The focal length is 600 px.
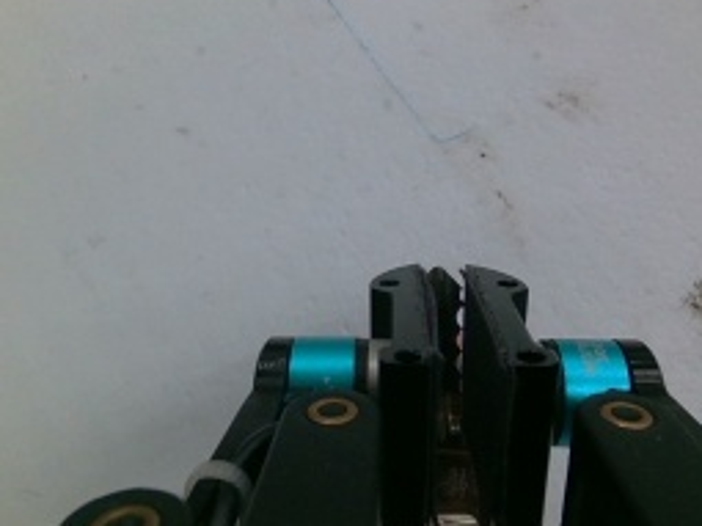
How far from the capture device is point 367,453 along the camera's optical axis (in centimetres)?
6.4

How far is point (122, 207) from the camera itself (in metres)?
0.163

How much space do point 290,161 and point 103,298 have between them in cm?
6.1

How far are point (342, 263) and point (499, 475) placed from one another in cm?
8.2

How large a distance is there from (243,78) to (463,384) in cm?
12.2

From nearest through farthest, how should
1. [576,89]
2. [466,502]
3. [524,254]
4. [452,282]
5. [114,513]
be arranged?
[114,513] < [466,502] < [452,282] < [524,254] < [576,89]

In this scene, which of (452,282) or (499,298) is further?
(452,282)

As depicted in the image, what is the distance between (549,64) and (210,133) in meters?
0.104

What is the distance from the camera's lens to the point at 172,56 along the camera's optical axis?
187 mm

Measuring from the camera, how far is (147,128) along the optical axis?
0.175 m

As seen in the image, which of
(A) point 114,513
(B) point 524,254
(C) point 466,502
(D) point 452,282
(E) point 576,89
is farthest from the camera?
(E) point 576,89

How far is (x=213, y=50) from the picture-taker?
0.618 ft

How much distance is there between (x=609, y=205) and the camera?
16.0 cm

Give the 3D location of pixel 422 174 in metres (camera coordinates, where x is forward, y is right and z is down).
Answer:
(0.166, 0.020, -0.024)

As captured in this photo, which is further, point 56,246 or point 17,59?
point 17,59

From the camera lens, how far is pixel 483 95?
17.8 centimetres

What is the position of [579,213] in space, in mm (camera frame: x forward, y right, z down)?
(159, 62, -13)

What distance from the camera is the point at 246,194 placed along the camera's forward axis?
16.4 centimetres

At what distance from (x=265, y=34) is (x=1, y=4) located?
0.280ft

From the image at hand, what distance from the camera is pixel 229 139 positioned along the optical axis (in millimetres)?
173

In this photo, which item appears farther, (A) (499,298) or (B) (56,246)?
(B) (56,246)

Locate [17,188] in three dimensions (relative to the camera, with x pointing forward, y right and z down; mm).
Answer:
(167, -89, -20)

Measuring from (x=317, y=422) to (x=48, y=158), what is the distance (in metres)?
0.138
